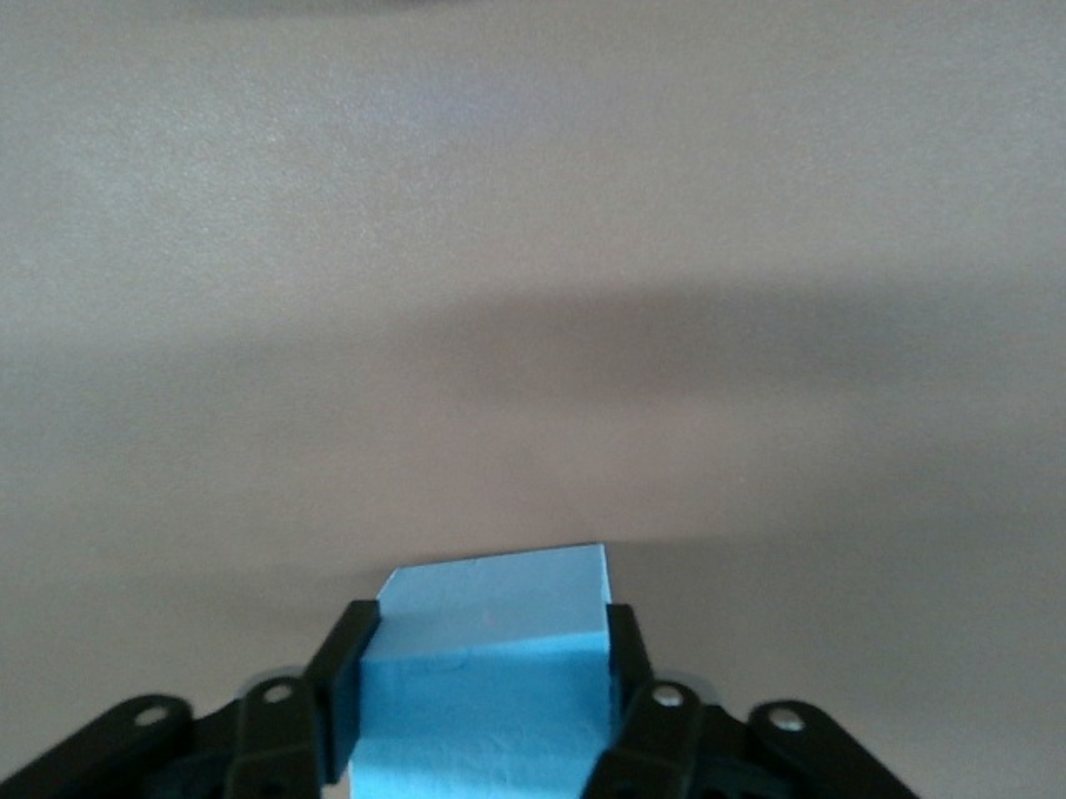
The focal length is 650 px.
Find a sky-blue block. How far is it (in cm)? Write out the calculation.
Position in the image: (487, 669)
Edges: (362, 671), (608, 671)
Size in the image = 608 - 362 = 246 px
True size ≈ 5.1 cm
Distance from the camera = focal length × true size / size in the image = 650 × 5.1 / 246 = 13.5 cm
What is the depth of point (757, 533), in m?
0.182
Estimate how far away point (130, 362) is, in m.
0.172
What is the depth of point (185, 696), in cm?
19.5
